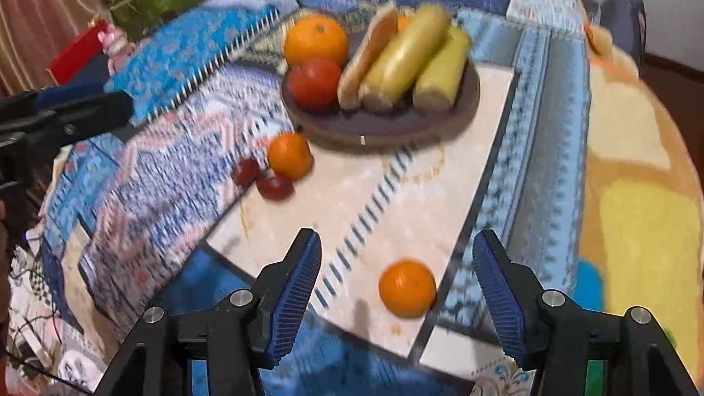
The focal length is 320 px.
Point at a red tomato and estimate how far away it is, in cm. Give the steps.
Position in the image: (315, 80)
Edge pixels: (313, 59), (313, 111)
Span in the image = 111 − 59 = 52 px
Real span ≈ 4.4 cm
Distance from the camera = focal length × real span ÷ span in the image = 320 × 4.4 ÷ 52 = 27.1 cm
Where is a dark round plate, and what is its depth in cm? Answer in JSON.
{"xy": [405, 124], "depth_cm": 26.9}
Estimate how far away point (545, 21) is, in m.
0.399
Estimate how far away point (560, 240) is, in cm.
20.0
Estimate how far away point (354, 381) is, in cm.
14.8
